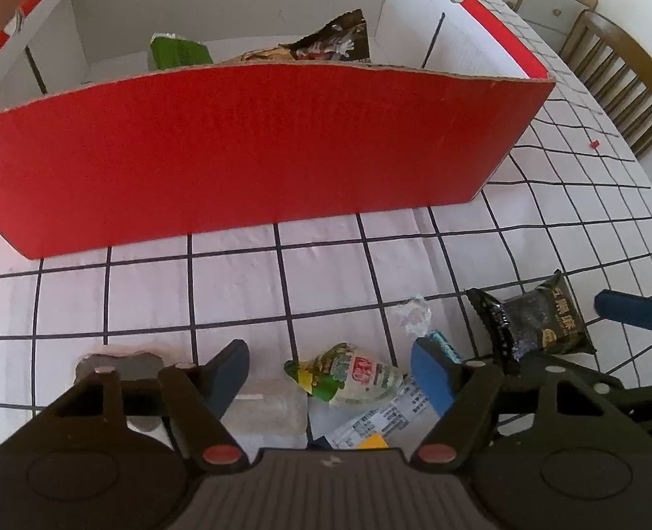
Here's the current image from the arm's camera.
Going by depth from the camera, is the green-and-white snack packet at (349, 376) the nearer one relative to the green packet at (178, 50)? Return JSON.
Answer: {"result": true}
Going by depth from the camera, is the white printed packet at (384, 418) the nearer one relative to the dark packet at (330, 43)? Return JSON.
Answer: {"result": true}
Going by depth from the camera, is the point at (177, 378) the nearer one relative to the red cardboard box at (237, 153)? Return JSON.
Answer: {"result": true}
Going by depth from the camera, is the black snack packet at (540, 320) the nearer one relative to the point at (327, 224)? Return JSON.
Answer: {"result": true}
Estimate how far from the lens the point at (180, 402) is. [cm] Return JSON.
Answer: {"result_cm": 7.8}
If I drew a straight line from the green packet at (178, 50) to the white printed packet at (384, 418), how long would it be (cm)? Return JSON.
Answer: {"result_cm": 25.7}
